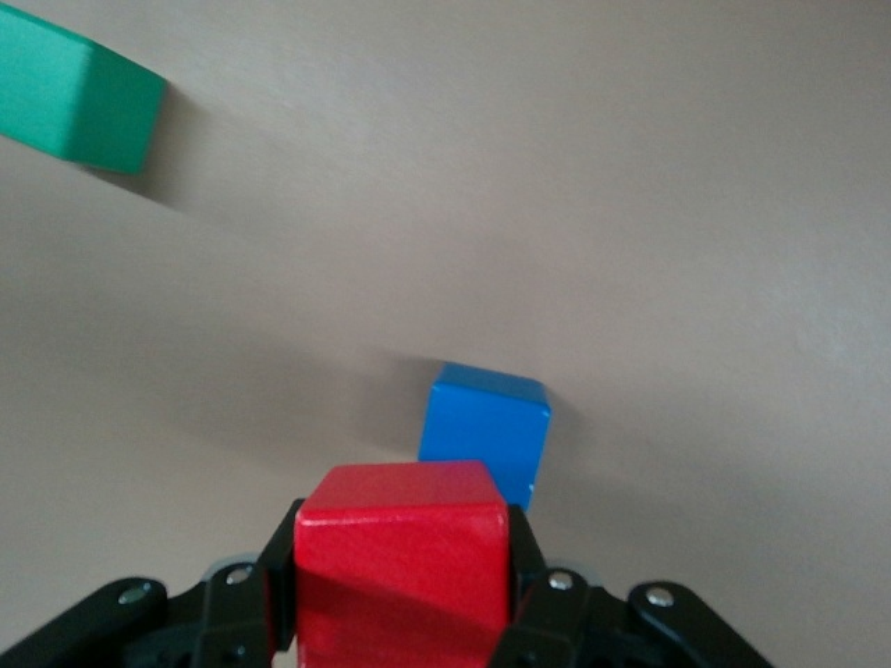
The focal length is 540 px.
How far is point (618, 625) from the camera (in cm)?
10.7
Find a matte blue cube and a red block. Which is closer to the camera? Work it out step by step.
Matte blue cube: at (490, 416), depth ≈ 21.7 cm
Red block: at (400, 543), depth ≈ 12.7 cm
Compare the depths: 12.7 < 21.7
Closer to the camera: red block
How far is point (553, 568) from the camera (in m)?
0.119
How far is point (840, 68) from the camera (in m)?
0.230
